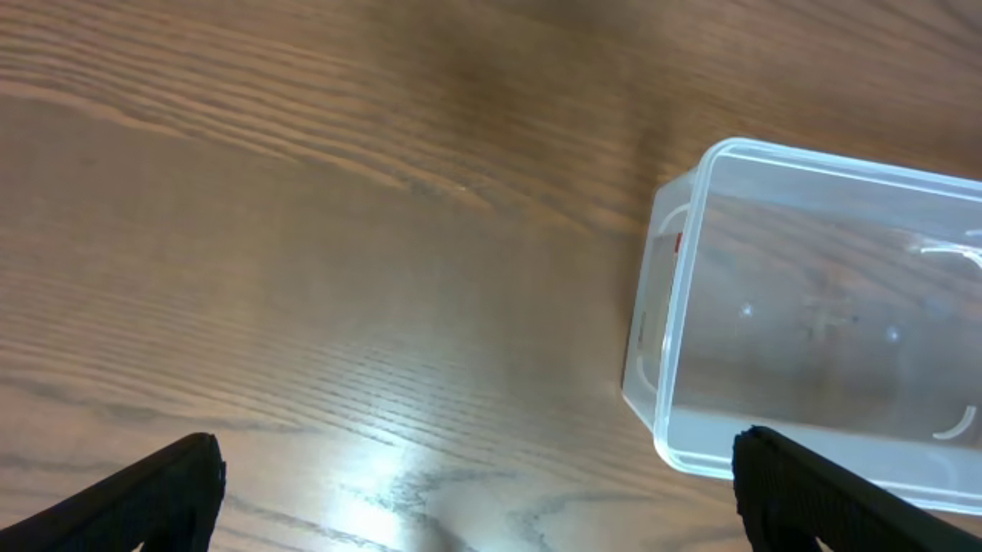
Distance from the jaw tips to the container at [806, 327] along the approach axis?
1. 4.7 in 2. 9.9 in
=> 2
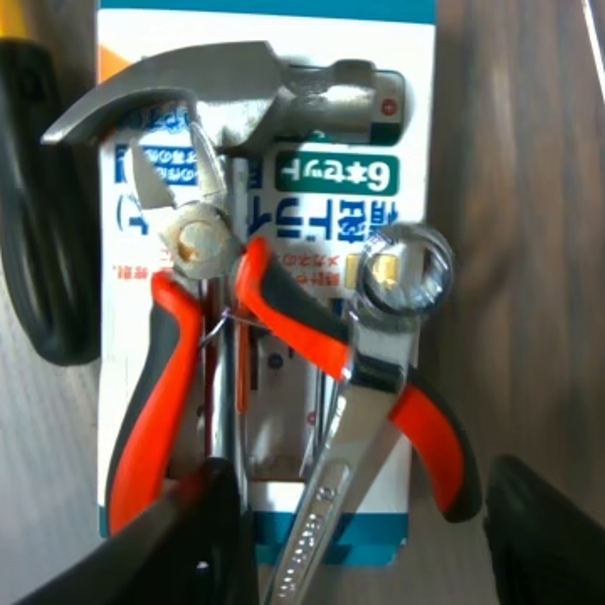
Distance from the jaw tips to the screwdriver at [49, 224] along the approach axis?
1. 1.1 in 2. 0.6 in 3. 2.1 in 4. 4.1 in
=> 3
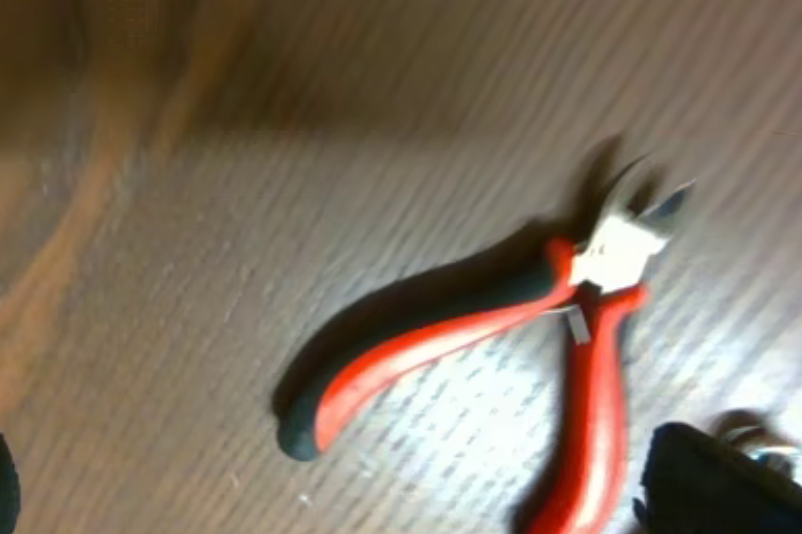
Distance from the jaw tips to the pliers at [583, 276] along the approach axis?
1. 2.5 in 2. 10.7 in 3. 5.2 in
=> 1
